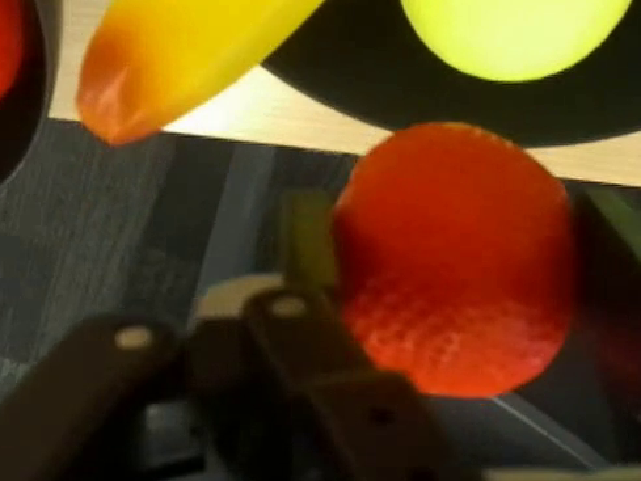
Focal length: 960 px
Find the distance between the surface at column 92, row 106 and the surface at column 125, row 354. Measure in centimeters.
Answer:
12.6
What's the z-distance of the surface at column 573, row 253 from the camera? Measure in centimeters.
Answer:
15.8
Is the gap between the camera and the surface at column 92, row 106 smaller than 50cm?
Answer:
Yep
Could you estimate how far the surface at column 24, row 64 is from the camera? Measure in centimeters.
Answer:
28.4
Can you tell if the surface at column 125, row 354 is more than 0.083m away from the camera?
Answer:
Yep
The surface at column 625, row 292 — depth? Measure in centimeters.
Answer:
14.0
